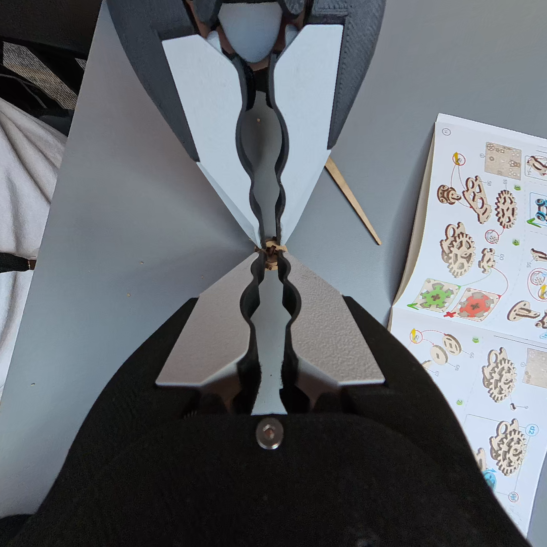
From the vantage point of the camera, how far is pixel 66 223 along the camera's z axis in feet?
0.577

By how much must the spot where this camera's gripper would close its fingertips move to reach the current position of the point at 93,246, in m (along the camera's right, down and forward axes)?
(-0.136, -0.007, 0.023)

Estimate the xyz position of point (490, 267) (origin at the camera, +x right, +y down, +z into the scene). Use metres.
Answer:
(0.152, -0.004, 0.161)

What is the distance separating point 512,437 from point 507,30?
0.313 metres

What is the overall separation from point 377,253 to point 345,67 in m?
0.121

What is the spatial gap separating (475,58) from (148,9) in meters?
0.234

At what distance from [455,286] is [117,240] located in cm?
25.2

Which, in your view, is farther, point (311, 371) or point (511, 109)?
point (511, 109)

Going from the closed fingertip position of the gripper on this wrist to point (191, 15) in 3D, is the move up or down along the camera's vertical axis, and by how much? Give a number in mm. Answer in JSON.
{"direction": "up", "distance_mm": 80}

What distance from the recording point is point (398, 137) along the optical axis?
0.579 ft

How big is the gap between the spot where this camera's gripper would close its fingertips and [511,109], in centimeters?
21.8

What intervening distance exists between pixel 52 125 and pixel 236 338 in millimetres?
478

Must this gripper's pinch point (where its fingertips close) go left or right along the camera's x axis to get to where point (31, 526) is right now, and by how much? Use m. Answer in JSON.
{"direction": "left", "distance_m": 0.042}

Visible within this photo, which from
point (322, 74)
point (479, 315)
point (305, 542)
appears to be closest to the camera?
point (305, 542)

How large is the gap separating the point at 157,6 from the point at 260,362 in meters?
0.189

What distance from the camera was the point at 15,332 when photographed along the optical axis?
7.15 inches

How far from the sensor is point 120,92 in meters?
0.176

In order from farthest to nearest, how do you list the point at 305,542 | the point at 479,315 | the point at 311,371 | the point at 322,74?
the point at 479,315, the point at 322,74, the point at 311,371, the point at 305,542

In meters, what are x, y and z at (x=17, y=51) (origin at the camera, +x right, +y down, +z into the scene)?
(-0.981, -0.850, 0.879)

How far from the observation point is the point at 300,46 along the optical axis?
0.275ft

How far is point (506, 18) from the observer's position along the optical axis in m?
0.176

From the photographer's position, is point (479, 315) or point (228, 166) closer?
point (228, 166)

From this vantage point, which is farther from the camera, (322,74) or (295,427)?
(322,74)

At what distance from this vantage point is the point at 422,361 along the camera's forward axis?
17.4cm

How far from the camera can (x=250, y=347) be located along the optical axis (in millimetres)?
75

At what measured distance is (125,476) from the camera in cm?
4.4

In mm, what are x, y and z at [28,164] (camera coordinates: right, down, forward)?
(-213, -95, 200)
